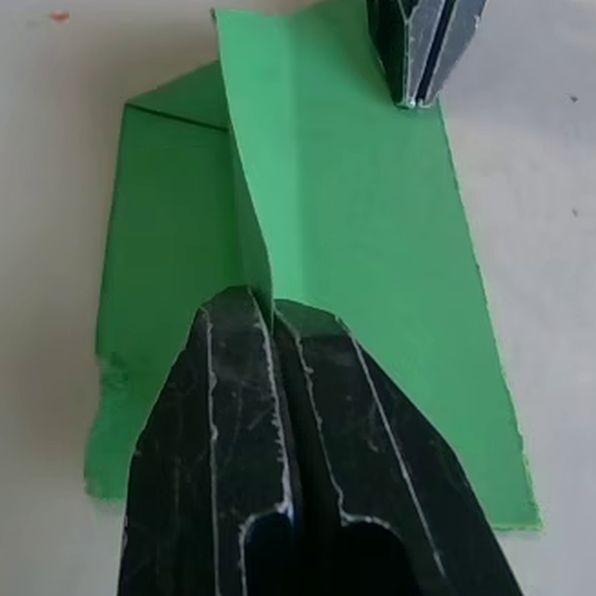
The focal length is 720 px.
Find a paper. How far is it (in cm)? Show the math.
Location: (307, 190)
Opposite edges: (110, 234), (476, 263)
Size in the image = √((476 − 110)² + (263 − 234)²) = 367 px
Physical size ≈ 7.0 cm
Distance = focal length × physical size / size in the image = 720 × 7.0 / 367 = 13.7 cm
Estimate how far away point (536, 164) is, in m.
0.16
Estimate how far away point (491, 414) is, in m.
0.12
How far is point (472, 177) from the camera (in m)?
0.15
